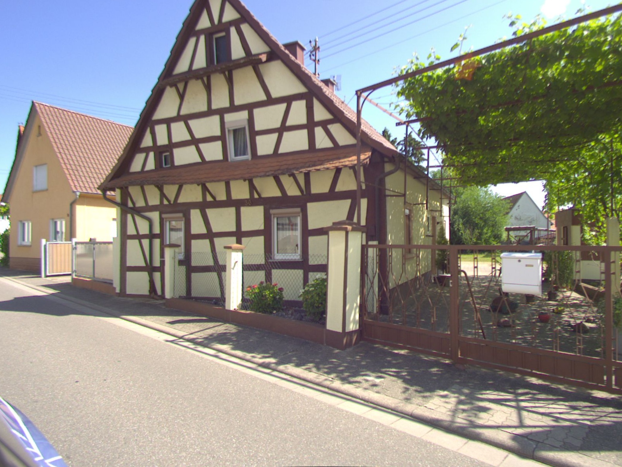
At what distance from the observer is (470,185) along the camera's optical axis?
14946 mm

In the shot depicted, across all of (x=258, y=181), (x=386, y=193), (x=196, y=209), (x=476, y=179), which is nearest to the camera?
(x=386, y=193)

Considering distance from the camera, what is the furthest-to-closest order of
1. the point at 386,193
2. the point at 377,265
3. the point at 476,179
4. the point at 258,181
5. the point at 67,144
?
the point at 67,144 > the point at 476,179 > the point at 258,181 > the point at 386,193 > the point at 377,265

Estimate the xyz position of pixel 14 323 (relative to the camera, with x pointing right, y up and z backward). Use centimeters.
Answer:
(-570, -169, -777)

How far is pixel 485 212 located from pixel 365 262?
4951cm

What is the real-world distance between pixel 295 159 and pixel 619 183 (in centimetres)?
698

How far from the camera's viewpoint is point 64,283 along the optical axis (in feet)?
52.3

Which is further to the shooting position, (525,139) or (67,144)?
(67,144)

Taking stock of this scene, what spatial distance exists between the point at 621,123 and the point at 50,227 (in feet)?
72.6

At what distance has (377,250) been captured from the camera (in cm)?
533

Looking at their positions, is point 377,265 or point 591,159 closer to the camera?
point 377,265

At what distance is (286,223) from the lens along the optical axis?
8833 mm

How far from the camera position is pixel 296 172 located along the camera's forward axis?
773cm

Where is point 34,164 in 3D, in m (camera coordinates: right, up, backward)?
(-13.90, 3.40, -20.19)

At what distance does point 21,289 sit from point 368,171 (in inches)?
539

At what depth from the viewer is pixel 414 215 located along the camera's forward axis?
10.1 metres

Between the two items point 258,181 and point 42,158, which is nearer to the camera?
point 258,181

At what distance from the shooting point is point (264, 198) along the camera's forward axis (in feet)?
28.4

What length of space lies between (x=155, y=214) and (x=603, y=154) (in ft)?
36.7

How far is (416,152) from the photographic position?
10019 mm

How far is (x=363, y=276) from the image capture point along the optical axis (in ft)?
17.9

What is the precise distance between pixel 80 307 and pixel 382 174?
7.99 metres

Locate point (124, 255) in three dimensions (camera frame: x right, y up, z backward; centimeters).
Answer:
(-495, -56, -1056)
